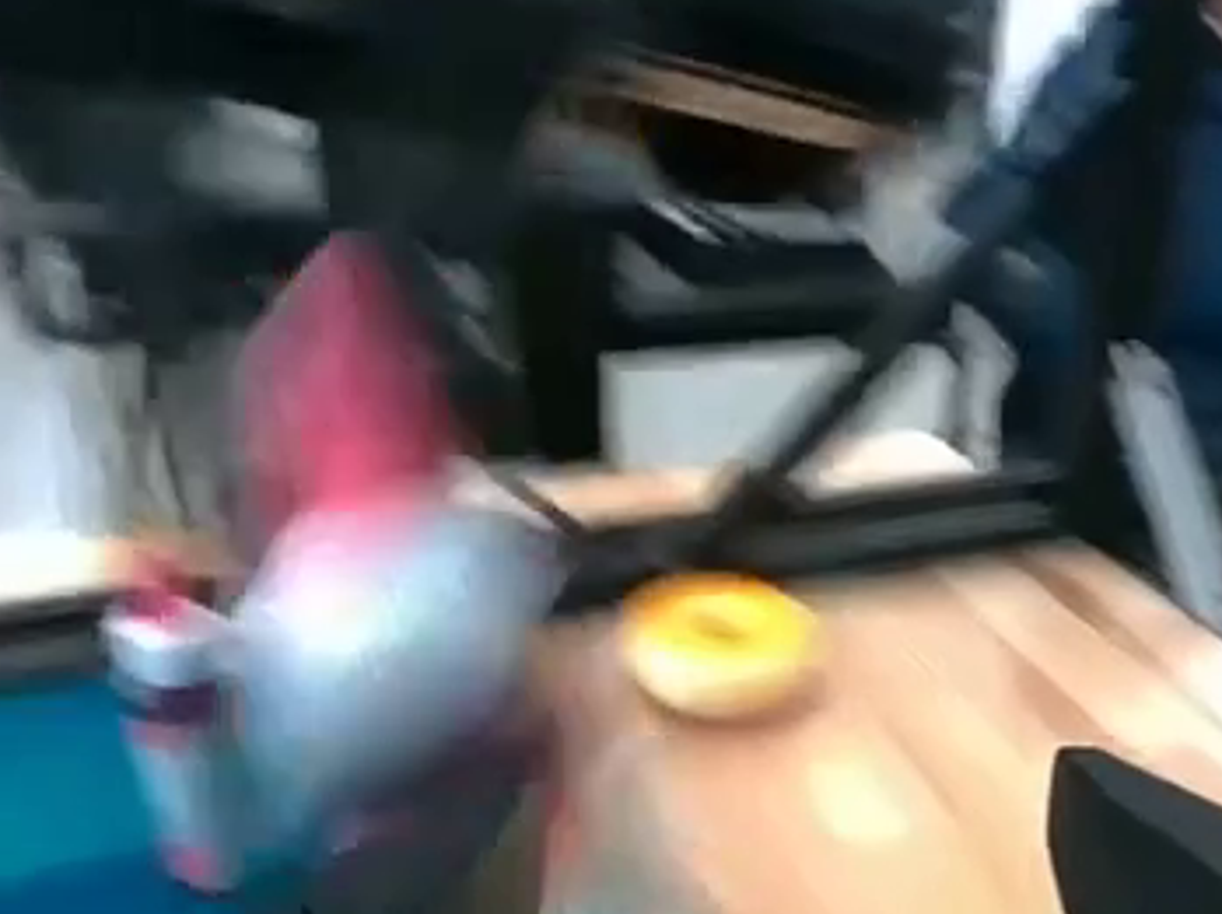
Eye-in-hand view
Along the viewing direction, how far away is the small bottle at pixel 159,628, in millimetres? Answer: 346 millimetres.
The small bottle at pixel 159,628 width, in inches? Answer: 1.1 inches.
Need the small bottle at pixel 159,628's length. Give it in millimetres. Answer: 106 millimetres.
